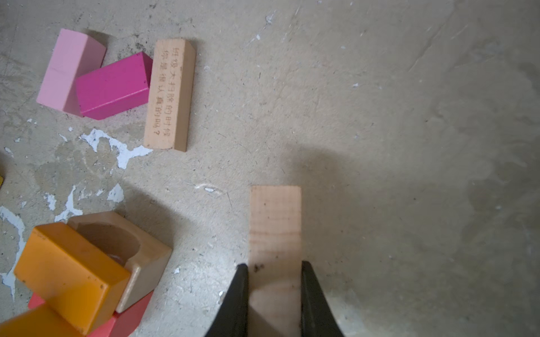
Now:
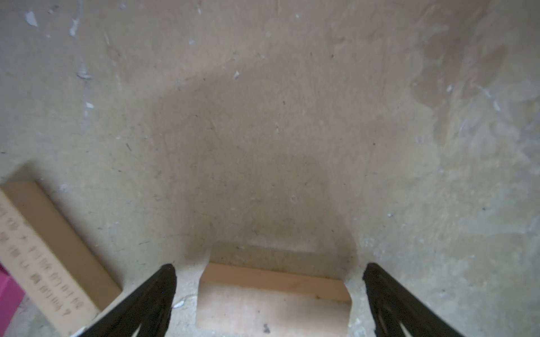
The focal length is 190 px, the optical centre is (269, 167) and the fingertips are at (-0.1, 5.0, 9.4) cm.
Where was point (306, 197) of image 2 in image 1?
[341, 194]
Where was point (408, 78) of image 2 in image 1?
[470, 175]
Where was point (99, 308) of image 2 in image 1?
[174, 146]
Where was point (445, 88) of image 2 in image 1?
[495, 204]
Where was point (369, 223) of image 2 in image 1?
[371, 249]
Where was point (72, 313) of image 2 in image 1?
[159, 135]
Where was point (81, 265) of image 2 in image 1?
[183, 115]
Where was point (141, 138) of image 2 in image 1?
[270, 76]
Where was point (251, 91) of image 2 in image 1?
[356, 101]
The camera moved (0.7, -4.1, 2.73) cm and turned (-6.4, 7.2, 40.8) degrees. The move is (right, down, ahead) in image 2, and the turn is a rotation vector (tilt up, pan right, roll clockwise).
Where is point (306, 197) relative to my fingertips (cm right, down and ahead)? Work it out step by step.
Match in image 1: (341, 194)
Lens distortion: small
Without the rotation = (341, 194) rotated by (6.4, -7.2, -40.8) degrees = (310, 130)
Disparity in y = 130 - 197 = -67 px
Pixels from centre = 130 - 167 = -37 px
Depth = (focal length × move down - pixels from centre × move ahead) / disparity = (190 × (-4.1) - (-37) × 2.73) / (-67) = (-779 - (-101.01)) / (-67) = -677.99 / (-67) = 10.1 cm
Right of the camera = (x - centre x) × depth / focal length = (306 - 269) × 10.1 / 190 = 2.0 cm
Down from the camera = (y - centre y) × depth / focal length = (197 - 167) × 10.1 / 190 = 1.6 cm
Offset = (right, down, depth) - fingertips = (2.0, 1.6, 10.1) - (-0.1, 5.0, 9.4) = (2.1, -3.4, 0.7) cm
Between the fingers? no
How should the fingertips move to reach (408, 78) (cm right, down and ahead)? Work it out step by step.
Match in image 1: (470, 175)
Lens distortion: small, but non-square pixels can throw off triangulation
Depth by eye ≈ 9.6 cm
Right of the camera ≈ 7.0 cm
Down from the camera ≈ -4.2 cm
Offset = (right, down, depth) - fingertips = (7.0, -4.2, 9.6) - (-0.1, 5.0, 9.4) = (7.1, -9.2, 0.2) cm
Between the fingers? no
